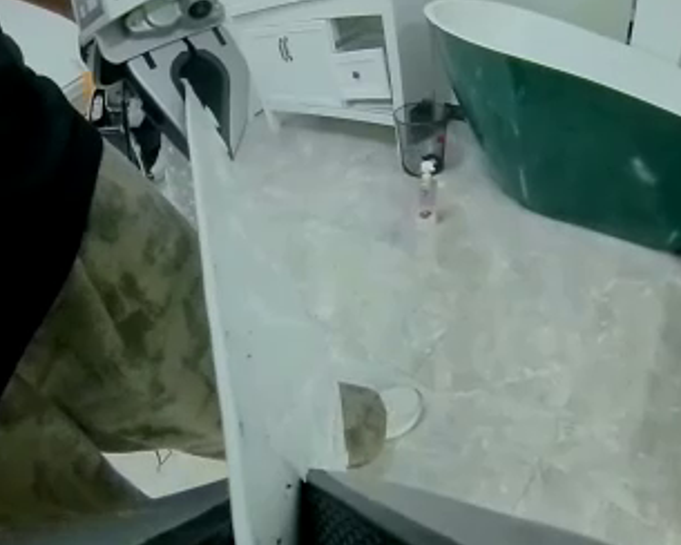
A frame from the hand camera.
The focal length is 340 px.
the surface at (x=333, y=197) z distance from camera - 62.0 in
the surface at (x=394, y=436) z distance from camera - 33.7 in
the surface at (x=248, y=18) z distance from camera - 62.5 in
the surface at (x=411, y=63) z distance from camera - 56.3 in
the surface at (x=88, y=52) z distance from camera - 8.6 in
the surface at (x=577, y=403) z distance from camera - 32.5 in
